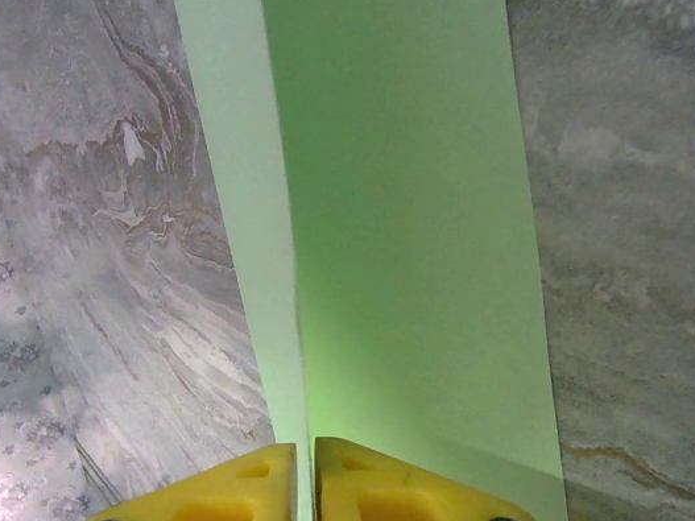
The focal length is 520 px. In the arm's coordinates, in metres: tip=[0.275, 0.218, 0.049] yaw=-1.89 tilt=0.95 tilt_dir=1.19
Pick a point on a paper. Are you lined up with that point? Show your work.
Paper: at (423, 354)
Where the gripper would land if lowered vertically: (408, 409)
Offset right in the picture ≈ 0.003 m
Offset up in the picture ≈ 0.014 m
Picture right, in the arm's axes = (cos(yaw), sin(yaw)) = (cos(-1.89), sin(-1.89)) = (-0.314, -0.949)
Picture up, in the arm's axes = (-sin(yaw), cos(yaw)) = (0.949, -0.314)
Move = offset right * picture right + offset up * picture up = 0.003 * (-0.314, -0.949) + 0.014 * (0.949, -0.314) = (0.012, -0.007) m
Goal = tip + move = (0.275, 0.218) + (0.012, -0.007) = (0.287, 0.211) m
Length of the move = sqrt(0.012^2 + (-0.007)^2) = 0.014 m
Lined up (within 0.02 m)? 0.014 < 0.02, so yes
